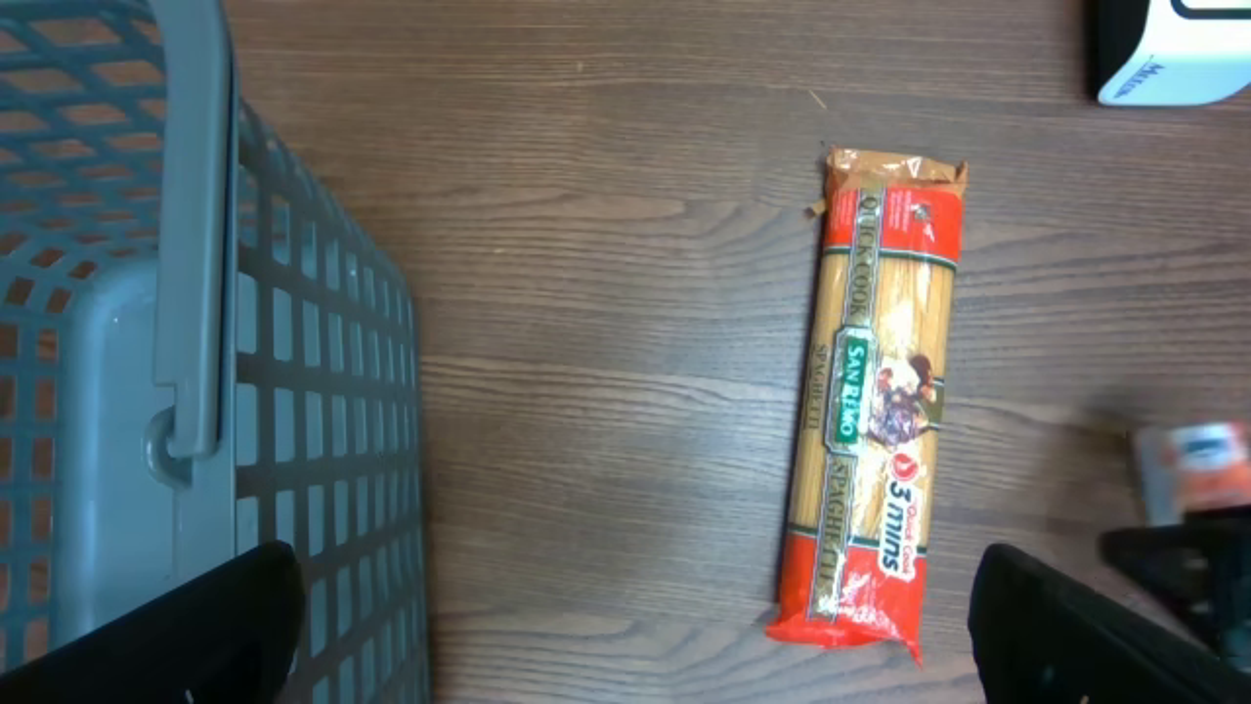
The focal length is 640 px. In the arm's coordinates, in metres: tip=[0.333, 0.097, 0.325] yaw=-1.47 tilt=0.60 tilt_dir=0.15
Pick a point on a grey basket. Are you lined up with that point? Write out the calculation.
Grey basket: pixel (210, 399)
Spot straight below the gripper: (643, 474)
Error right in the image ≈ -0.112 m
Error up in the image ≈ 0.030 m
Image right, in the arm's axes = (cos(yaw), sin(yaw)) = (cos(-1.47), sin(-1.47)) = (0.101, -0.995)
Image up, in the arm's axes = (-sin(yaw), cos(yaw)) = (0.995, 0.101)
Move = error right × image right + error up × image up = -0.112 × (0.101, -0.995) + 0.030 × (0.995, 0.101) = (0.019, 0.114) m
New position = tip + move = (0.333, 0.097) + (0.019, 0.114) = (0.352, 0.211) m
Distance to move = √(0.019² + 0.114²) = 0.116 m
Lined up (within 0.02 m)? 0.116 ≥ 0.02, so no
